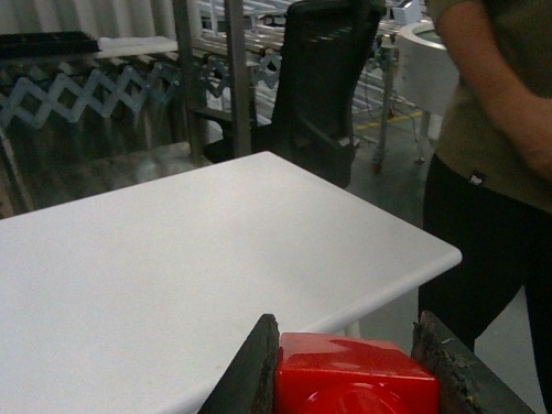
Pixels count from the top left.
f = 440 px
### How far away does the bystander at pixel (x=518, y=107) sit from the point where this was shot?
About 20 in.

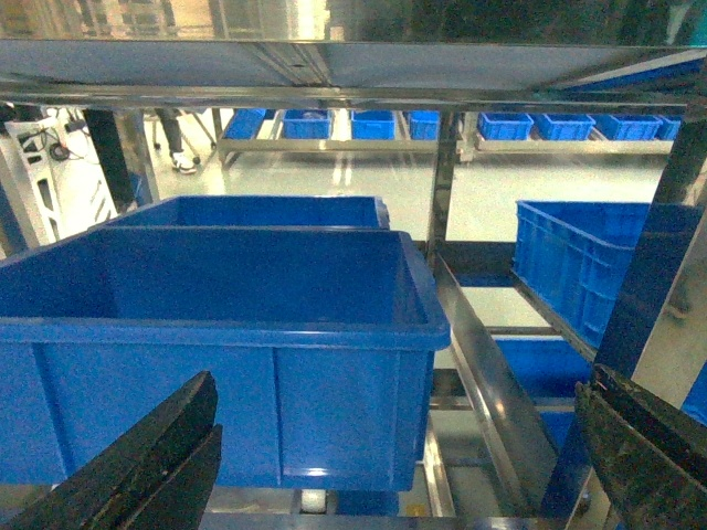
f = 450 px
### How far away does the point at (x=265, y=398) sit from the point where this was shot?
About 14 in.

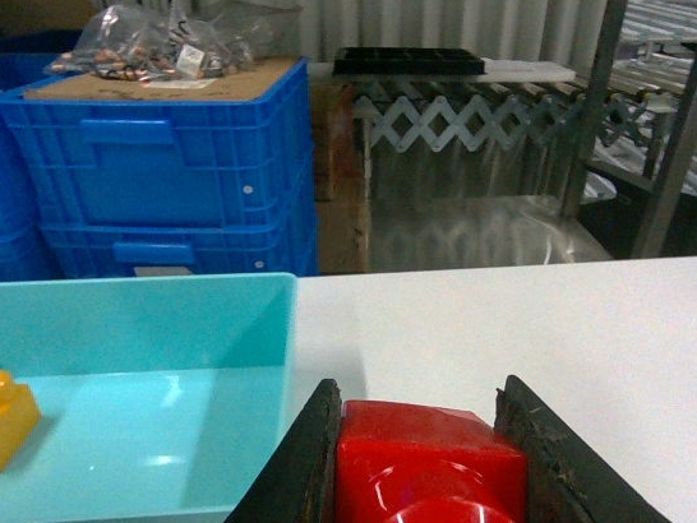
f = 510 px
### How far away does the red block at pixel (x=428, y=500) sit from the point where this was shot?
About 3 in.

